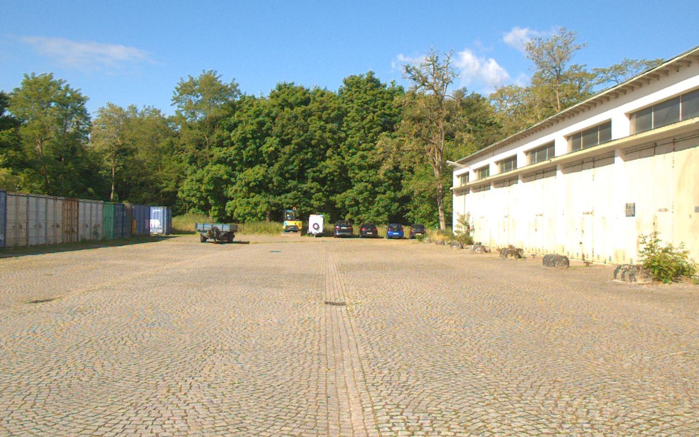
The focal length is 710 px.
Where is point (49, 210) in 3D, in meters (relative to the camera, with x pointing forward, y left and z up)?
(36.63, 15.53, 0.40)

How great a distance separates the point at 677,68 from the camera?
64.7ft

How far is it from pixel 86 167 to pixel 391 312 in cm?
7041

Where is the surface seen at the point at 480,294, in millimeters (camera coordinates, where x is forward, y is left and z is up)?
(15194, -2799, -1541)

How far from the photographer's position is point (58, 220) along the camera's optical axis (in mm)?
38128

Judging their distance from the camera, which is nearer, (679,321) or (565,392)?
(565,392)

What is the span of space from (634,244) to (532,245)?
1121 centimetres

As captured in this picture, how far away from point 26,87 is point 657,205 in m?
68.1

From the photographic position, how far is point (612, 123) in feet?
79.2

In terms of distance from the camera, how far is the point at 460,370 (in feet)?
24.3

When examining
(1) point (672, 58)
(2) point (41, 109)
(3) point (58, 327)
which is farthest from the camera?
(2) point (41, 109)

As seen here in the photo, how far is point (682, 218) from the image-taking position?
1986 centimetres

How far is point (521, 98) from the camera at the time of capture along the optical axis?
72154mm

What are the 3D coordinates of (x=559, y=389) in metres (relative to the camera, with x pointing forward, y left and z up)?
(6.58, -1.94, -1.50)

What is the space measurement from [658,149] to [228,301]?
14.1 meters

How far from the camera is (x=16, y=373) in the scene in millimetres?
7107

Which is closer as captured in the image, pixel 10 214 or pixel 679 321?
pixel 679 321

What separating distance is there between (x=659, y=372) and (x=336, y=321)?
225 inches

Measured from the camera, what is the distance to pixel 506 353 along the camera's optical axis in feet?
27.5

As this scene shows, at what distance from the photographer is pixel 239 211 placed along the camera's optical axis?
3134 inches

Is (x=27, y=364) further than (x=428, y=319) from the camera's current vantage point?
No

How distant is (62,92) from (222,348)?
76.3 meters

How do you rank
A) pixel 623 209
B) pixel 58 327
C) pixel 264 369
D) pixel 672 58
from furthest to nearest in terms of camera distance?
pixel 623 209
pixel 672 58
pixel 58 327
pixel 264 369
